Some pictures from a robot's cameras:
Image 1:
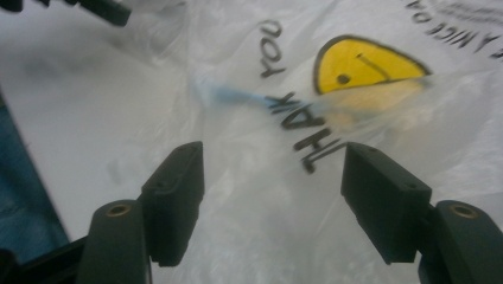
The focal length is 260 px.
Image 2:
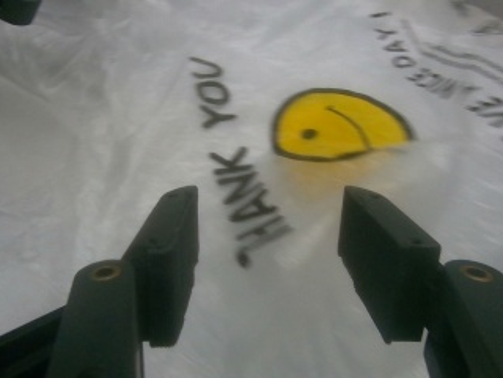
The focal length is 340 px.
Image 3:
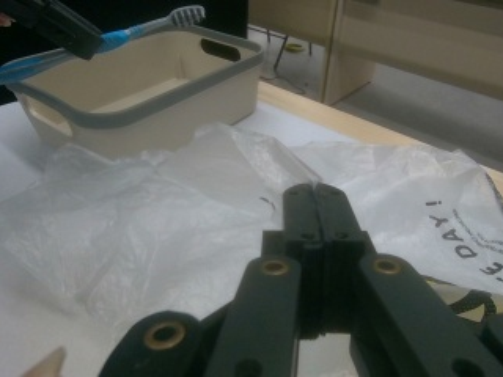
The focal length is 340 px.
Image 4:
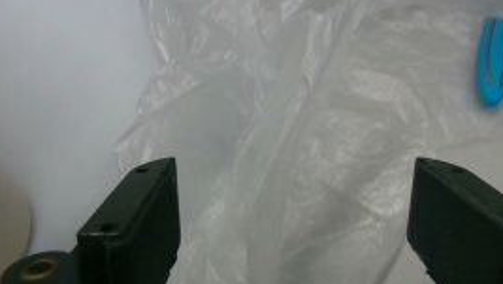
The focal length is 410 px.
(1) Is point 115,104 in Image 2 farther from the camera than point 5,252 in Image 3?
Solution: no
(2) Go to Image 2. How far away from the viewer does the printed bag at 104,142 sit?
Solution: around 24.3cm
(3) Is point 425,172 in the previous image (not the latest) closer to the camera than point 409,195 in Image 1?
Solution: no
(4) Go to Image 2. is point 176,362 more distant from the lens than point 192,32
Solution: no
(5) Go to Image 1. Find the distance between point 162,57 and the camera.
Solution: around 29.9cm
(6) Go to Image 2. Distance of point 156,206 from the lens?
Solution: around 9.0cm
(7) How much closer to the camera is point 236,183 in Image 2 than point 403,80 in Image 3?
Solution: 208.5cm
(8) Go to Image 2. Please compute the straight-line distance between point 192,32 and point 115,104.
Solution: around 11.9cm
